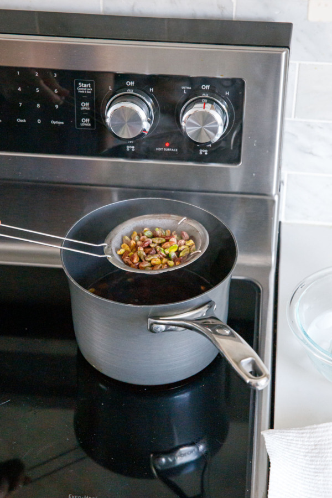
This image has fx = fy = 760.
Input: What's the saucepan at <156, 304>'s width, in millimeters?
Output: That'd be about 234 mm.
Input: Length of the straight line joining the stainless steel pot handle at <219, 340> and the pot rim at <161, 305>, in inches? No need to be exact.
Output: That's roughly 3 in.
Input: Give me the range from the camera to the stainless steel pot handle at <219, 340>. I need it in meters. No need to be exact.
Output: It's 0.80 m away.
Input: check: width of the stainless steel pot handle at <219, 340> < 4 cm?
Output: Yep.
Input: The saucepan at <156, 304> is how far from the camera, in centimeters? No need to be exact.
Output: I'd say 89 cm.
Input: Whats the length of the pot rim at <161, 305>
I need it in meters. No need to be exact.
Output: 0.20 m end to end.
